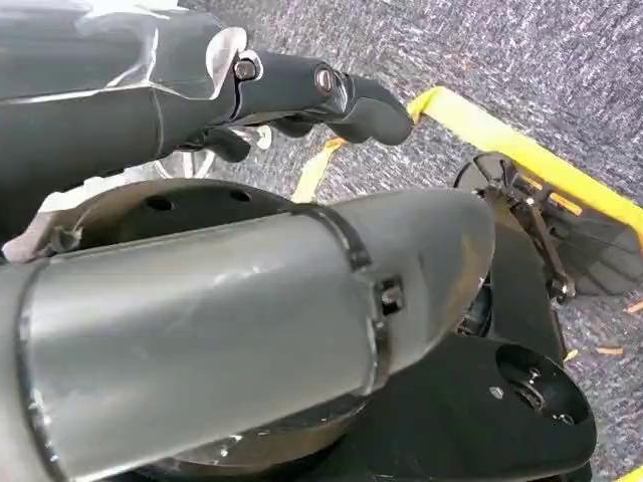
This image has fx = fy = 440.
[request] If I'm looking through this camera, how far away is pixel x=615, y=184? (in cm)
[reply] around 56.3 cm
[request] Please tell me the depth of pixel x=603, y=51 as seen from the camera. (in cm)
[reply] around 53.7 cm
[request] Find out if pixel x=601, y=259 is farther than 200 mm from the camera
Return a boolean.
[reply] true
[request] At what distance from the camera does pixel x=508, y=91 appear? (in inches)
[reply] around 24.0 in
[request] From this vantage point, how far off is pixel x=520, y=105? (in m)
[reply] around 0.606 m
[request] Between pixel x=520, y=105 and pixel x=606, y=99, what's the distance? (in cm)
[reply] around 9.6 cm
